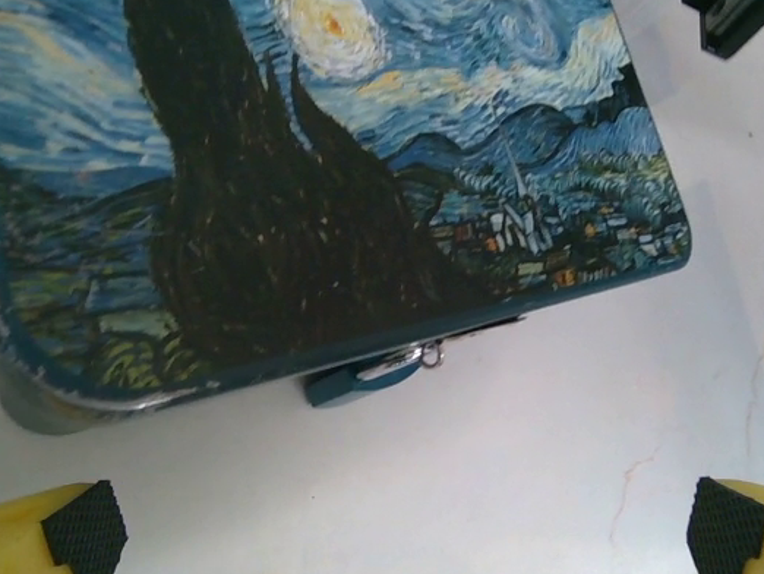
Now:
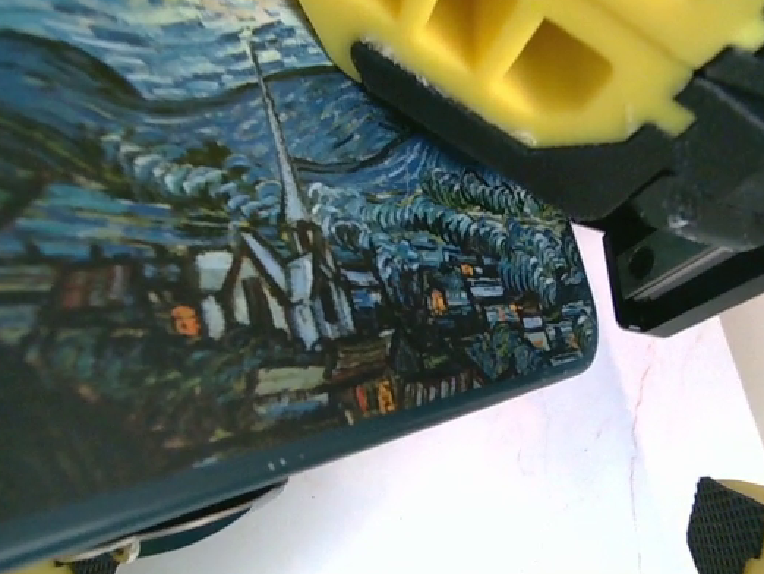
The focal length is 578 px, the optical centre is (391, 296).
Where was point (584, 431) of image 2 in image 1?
[707, 378]
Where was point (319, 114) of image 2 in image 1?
[525, 136]
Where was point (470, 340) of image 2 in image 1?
[608, 250]
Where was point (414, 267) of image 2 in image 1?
[577, 212]
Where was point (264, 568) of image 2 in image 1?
[462, 418]
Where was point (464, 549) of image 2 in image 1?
[597, 442]
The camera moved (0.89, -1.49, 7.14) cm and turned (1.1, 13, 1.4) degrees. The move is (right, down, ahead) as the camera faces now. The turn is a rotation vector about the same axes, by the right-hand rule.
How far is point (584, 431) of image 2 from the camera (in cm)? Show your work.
Match in image 1: (707, 378)
Lens distortion: small
Without the rotation = (707, 378) rotated by (-1.1, -13, -1.4) degrees = (555, 376)
Parallax in y = 376 − 431 = -55 px
Pixels from centre = 376 − 296 = 80 px
Depth = (focal length × move down − pixels from centre × move ahead) ÷ parallax = (578 × (-1.49) − 80 × 7.14) ÷ (-55) = (-861.22 − 571.2) ÷ (-55) = -1432.42 ÷ (-55) = 26.0 cm
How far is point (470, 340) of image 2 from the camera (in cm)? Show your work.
Match in image 1: (608, 250)
Lens distortion: small
Without the rotation = (608, 250) rotated by (-1.1, -13, -1.4) degrees = (467, 260)
Parallax in y = 260 − 340 = -80 px
Pixels from centre = 260 − 296 = -36 px
Depth = (focal length × move down − pixels from centre × move ahead) ÷ parallax = (578 × (-1.49) − (-36) × 7.14) ÷ (-80) = (-861.22 − (-257.04)) ÷ (-80) = -604.18 ÷ (-80) = 7.6 cm
